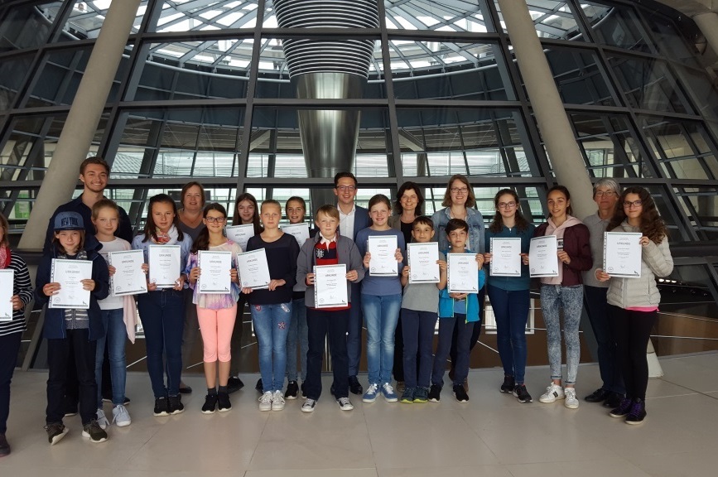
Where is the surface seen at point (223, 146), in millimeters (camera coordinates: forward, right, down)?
(8023, -1968, -1338)

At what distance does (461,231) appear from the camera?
5383 millimetres

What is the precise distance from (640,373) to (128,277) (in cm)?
452

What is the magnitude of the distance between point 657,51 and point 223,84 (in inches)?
314

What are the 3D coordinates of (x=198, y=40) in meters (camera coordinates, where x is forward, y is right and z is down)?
(8.34, -2.42, -2.98)

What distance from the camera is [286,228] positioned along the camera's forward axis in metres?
5.65

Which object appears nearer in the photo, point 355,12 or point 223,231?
point 223,231

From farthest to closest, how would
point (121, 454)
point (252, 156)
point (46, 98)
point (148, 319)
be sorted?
1. point (46, 98)
2. point (252, 156)
3. point (148, 319)
4. point (121, 454)

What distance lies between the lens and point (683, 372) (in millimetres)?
6258

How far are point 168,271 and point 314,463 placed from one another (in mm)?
2172

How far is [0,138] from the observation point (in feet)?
26.9

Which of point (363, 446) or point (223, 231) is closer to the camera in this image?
point (363, 446)

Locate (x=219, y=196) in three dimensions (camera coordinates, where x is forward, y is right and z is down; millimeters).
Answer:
(7340, -1855, -554)

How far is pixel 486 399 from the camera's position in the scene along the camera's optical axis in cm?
545

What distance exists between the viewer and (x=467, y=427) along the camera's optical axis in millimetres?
4676

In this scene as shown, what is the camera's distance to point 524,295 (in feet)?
18.2

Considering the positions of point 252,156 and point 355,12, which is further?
point 355,12

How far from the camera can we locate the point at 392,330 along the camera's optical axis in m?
5.43

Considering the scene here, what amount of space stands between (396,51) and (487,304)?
5.35 meters

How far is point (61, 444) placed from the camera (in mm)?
4371

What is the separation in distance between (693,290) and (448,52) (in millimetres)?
5863

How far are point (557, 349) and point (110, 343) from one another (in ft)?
13.7

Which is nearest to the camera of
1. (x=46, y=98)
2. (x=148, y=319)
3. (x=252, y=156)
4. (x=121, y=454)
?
(x=121, y=454)
